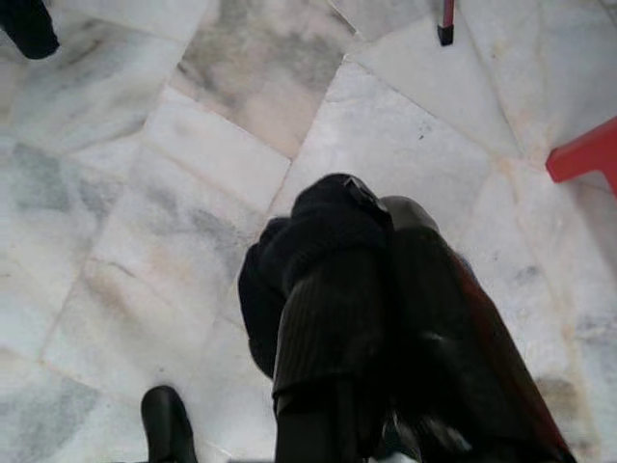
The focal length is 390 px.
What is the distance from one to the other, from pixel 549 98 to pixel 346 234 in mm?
783

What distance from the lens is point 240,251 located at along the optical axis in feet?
2.200

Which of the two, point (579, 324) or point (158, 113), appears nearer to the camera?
point (579, 324)

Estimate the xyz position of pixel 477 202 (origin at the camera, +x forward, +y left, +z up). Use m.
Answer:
(0.659, -0.283, 0.046)

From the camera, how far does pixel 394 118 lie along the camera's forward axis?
0.702m

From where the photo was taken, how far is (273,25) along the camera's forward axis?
0.765 m

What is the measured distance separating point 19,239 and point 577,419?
3.204 ft

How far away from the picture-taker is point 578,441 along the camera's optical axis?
57.5cm

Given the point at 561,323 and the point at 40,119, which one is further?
the point at 40,119

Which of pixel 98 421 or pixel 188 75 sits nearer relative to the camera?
pixel 98 421

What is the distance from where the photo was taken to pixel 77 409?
2.114 ft

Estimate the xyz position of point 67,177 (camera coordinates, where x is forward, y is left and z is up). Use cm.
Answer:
(73.8, 45.7, 9.7)

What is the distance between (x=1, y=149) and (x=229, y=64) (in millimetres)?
482

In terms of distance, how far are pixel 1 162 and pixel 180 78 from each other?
38.8 centimetres

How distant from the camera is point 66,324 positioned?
675mm

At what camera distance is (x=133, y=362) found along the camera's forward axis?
65.0 centimetres

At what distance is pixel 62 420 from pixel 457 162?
0.789m

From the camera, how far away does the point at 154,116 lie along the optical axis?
74.7cm

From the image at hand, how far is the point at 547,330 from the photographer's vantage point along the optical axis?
23.98 inches

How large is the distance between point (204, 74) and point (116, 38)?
0.222 metres

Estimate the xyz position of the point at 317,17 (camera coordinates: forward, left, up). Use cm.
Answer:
(76.0, -1.5, 41.1)
